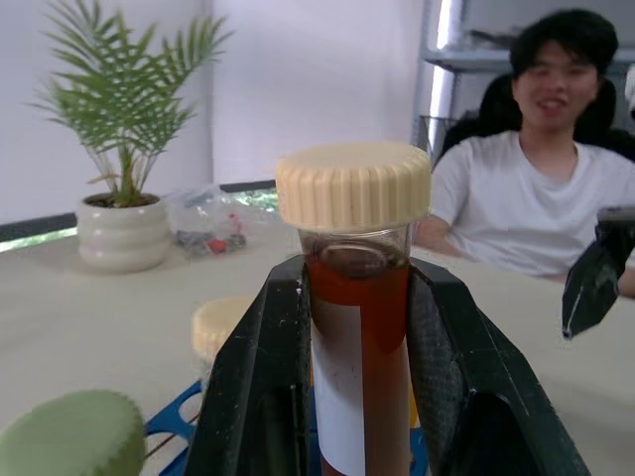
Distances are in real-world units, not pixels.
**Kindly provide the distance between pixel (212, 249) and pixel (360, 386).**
0.47m

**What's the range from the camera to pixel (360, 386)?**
0.09m

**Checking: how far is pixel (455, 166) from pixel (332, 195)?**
0.94m

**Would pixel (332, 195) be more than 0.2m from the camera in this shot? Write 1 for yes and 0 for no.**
0

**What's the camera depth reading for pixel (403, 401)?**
0.09m

